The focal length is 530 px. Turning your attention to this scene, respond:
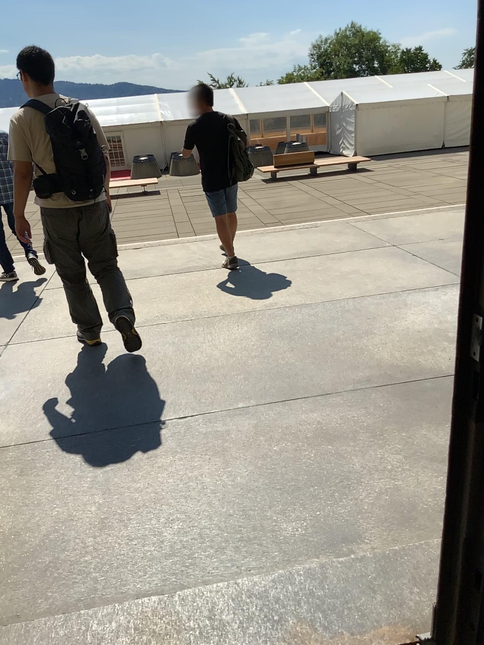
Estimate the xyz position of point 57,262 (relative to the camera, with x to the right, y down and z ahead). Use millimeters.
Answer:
(-1149, -336, 3359)

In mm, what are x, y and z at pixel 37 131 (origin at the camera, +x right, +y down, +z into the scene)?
(-1146, -1041, 3018)

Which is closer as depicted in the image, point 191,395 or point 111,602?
point 111,602

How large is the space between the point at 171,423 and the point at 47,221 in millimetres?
1504

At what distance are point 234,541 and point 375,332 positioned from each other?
76.9 inches

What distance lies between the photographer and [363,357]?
122 inches

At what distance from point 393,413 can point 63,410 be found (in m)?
1.71

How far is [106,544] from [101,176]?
6.62 ft

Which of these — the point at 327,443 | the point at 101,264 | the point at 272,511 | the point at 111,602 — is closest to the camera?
the point at 111,602

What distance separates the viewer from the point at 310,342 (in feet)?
11.2

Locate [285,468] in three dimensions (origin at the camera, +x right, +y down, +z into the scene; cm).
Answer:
(18, 63, 221)

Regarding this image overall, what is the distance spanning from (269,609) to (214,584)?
0.20 m

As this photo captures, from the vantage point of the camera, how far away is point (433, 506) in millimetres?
1918

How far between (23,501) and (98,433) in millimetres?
502

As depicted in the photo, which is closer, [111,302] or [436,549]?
[436,549]

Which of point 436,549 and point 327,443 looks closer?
point 436,549

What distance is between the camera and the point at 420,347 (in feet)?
10.3

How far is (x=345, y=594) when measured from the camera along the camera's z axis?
160 centimetres

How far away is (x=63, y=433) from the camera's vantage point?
2619 millimetres

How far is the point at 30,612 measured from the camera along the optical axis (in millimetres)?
1635

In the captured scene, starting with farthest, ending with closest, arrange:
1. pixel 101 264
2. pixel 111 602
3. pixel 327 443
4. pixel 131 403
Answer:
pixel 101 264 → pixel 131 403 → pixel 327 443 → pixel 111 602

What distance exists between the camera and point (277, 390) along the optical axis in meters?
2.85

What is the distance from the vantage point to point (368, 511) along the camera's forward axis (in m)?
1.92
